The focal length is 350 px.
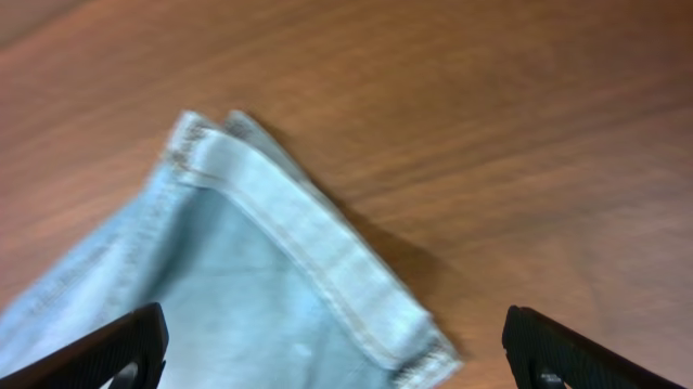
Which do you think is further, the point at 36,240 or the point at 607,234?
the point at 36,240

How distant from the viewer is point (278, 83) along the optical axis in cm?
23.7

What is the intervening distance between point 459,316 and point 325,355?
0.262ft

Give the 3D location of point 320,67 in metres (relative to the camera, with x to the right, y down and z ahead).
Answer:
(-0.017, -0.084, 0.231)

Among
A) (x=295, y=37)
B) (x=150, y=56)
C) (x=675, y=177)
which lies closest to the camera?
(x=675, y=177)

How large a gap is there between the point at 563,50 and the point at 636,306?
0.141 meters

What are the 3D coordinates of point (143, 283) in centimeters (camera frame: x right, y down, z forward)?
(-13.9, 6.1, 23.9)

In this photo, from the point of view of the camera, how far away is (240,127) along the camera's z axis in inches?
9.20

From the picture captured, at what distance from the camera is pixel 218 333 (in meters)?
0.223

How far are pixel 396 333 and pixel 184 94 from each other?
21.6 cm

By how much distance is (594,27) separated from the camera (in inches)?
7.74

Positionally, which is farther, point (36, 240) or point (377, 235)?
point (36, 240)

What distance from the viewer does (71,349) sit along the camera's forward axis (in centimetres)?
6.6

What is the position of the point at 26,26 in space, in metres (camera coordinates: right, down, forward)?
(-0.268, -0.141, 0.289)

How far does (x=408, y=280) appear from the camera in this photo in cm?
20.1

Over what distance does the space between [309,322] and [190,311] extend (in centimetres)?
8.3

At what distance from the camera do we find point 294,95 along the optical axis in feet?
0.764

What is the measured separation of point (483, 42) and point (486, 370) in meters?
0.185

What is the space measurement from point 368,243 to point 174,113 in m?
0.169

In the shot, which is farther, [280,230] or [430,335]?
[280,230]

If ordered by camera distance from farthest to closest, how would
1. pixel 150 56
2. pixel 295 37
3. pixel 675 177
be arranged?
pixel 150 56 > pixel 295 37 > pixel 675 177

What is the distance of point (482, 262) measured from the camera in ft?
0.635

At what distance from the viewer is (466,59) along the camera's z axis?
210mm
